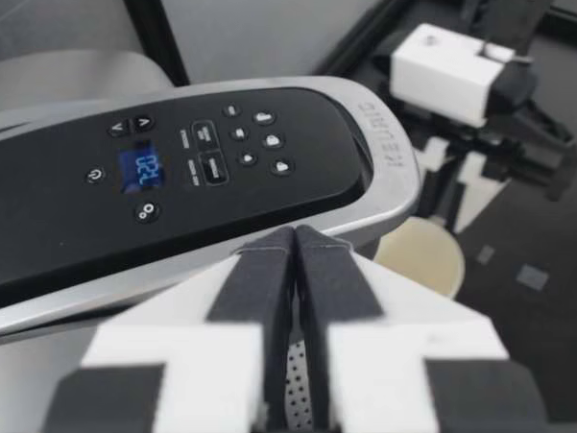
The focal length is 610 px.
Is the separation between the point at x=84, y=324 and the camera under 7.3 in? Write 1 for yes and 0 for no. -> 0
Taking the point at x=271, y=140 as the closer one, how much farther is the point at x=183, y=74? Use inches. Just the number. -> 9.3
Say the depth of the point at x=541, y=203. Use inches. Just the number. -> 22.5
How much distance separates the camera from the point at x=157, y=191? Use inches. Just the number. -> 10.1
Depth to the point at x=127, y=2, please. Use inches. Just the number. -> 17.6
